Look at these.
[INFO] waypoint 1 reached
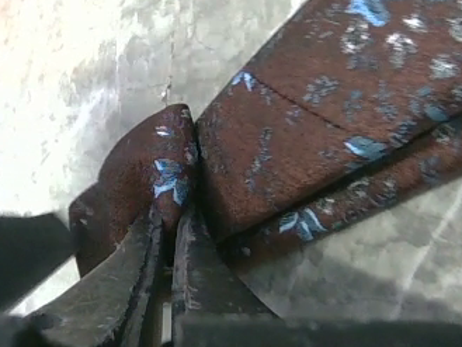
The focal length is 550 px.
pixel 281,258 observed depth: 13 centimeters
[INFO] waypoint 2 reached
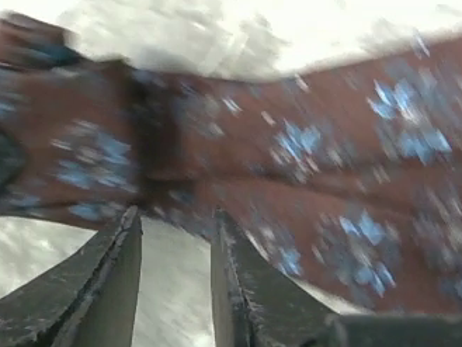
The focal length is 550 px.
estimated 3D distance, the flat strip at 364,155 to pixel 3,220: 26 centimeters
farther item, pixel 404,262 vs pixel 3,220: pixel 3,220
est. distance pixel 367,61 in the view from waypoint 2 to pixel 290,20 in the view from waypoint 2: 3 centimeters
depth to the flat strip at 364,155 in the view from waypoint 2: 18 centimeters
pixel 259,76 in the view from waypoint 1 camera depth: 12 centimeters
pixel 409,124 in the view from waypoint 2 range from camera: 17 centimeters
